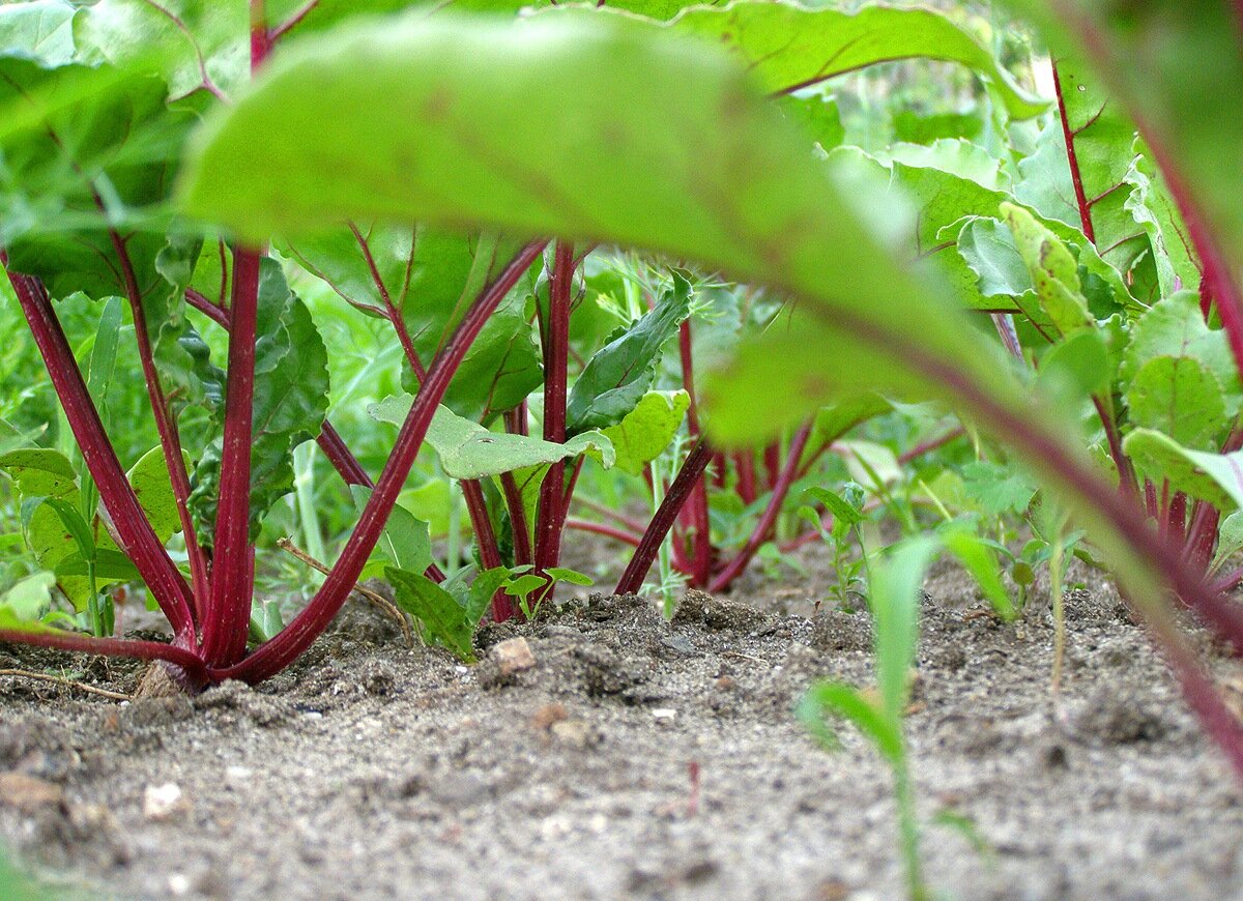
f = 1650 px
How far is the dead twig on soil at (356, 588) from me, looking through this camera in m? -> I'd estimate 0.460 m.
How far is the red stem at (384, 487) from me, looking through this camera in m? -> I'd estimate 0.422 m.
If you measured from the camera, would pixel (38, 415) or pixel (643, 70) be closer? -> Going with pixel (643, 70).
Camera distance of the green leaf at (635, 186) in m? -> Depth: 0.294 m.
